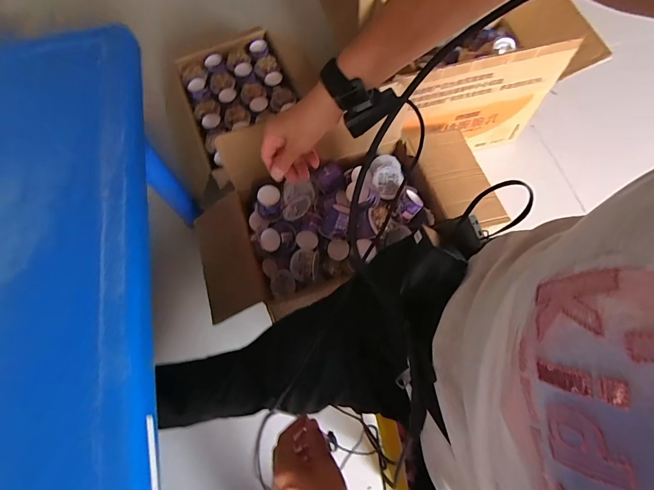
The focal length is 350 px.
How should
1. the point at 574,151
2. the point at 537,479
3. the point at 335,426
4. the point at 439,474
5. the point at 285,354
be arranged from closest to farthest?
the point at 537,479 < the point at 439,474 < the point at 285,354 < the point at 335,426 < the point at 574,151

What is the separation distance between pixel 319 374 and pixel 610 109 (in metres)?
0.923

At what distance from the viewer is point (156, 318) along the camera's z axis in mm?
916

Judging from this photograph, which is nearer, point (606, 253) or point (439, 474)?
point (606, 253)

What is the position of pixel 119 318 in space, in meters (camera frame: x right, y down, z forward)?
(-0.226, 0.079, 0.375)

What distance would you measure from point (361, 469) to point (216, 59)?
3.610 ft

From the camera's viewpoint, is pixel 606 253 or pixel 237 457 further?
pixel 237 457

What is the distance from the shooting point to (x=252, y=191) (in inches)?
31.81

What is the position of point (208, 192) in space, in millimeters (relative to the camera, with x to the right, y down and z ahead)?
(-289, -129, 840)

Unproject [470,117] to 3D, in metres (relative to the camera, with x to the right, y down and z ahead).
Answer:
(0.353, -0.313, 0.849)

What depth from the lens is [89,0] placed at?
5.752 feet

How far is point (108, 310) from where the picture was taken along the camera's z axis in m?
0.372

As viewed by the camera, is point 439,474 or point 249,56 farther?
point 249,56

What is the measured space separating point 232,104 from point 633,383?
94.1 cm

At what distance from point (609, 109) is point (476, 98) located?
0.337 meters

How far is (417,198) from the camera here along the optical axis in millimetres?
743

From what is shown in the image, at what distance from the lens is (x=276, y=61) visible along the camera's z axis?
96.3 cm

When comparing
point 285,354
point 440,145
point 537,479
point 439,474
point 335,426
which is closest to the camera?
point 537,479

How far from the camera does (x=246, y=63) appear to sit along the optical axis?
0.944 metres

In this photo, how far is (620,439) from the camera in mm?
163

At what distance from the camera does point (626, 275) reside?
16.9 centimetres

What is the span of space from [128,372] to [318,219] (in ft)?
1.566

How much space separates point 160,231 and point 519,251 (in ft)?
2.901
